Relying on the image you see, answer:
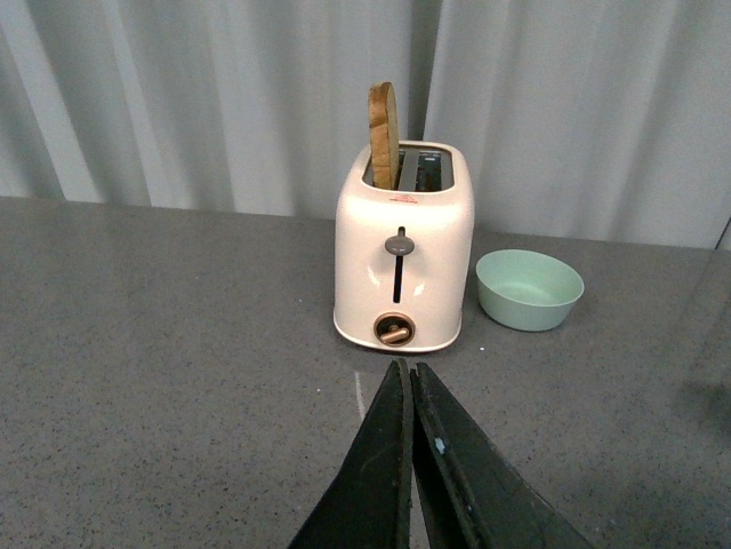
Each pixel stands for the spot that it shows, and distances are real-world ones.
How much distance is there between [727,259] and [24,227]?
1.07 metres

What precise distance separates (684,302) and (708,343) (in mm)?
83

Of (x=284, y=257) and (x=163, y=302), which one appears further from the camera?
(x=284, y=257)

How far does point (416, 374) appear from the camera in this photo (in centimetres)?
9.3

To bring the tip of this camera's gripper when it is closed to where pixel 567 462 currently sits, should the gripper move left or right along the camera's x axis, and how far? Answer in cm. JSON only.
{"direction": "right", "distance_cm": 15.2}

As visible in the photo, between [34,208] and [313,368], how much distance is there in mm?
642

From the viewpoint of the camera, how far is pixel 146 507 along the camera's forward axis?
12.59 inches

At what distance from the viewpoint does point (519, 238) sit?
0.71 m

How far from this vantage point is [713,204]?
64.9cm

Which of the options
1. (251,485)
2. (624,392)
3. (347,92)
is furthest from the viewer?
(347,92)

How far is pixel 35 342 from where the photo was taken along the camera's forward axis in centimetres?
47.1

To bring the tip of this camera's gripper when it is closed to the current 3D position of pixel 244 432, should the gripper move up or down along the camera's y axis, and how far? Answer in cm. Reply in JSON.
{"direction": "down", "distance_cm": 10.4}

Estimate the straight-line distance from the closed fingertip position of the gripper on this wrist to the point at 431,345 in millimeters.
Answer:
347

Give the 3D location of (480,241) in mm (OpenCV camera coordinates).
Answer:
(176, -60, 698)

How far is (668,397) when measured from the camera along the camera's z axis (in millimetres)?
422

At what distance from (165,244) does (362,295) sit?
389 millimetres

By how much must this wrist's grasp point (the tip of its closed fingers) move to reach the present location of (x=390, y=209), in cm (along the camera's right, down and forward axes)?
(1.2, -8.1, 28.0)

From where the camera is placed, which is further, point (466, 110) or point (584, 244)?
point (584, 244)

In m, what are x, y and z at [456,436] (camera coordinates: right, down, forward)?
(0.015, 0.025, 0.074)

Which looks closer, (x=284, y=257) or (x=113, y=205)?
(x=284, y=257)

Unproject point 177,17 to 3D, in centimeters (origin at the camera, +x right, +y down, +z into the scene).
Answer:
(-25.1, -35.2, 60.4)

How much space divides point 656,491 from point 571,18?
518 mm

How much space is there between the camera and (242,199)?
0.75m

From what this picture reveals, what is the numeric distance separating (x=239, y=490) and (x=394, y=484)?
312 millimetres

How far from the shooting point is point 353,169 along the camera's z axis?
1.471 ft

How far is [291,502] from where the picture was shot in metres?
0.33

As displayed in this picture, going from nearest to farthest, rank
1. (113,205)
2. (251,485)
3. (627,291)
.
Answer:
(251,485), (627,291), (113,205)
